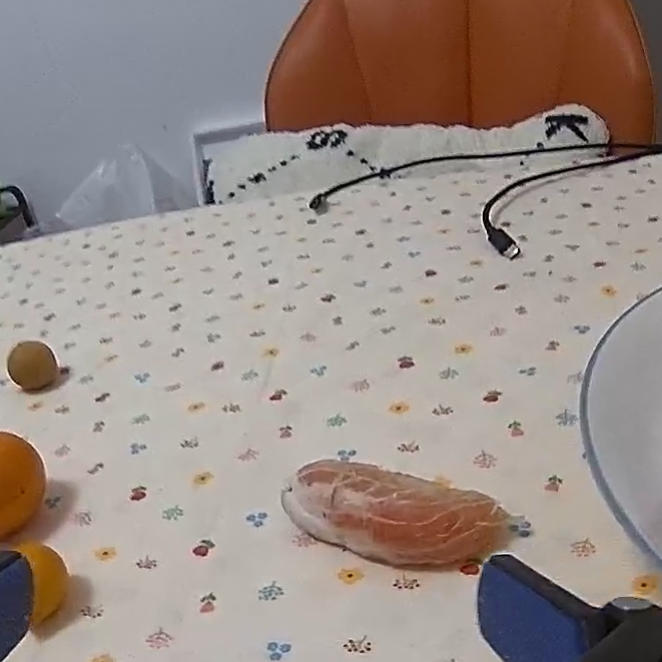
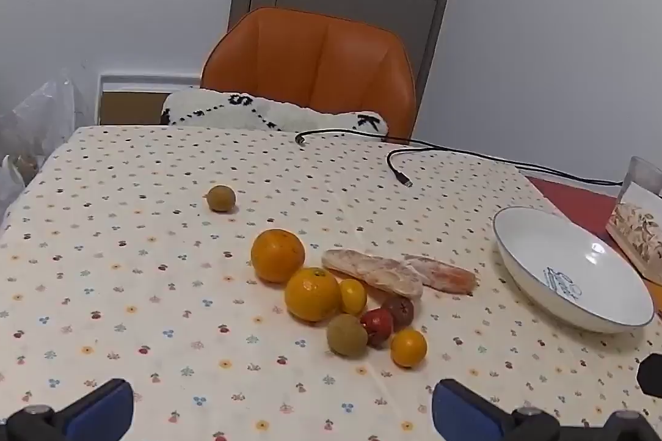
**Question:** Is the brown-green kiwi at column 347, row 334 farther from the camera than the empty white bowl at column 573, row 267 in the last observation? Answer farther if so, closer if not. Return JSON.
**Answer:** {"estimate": "closer"}

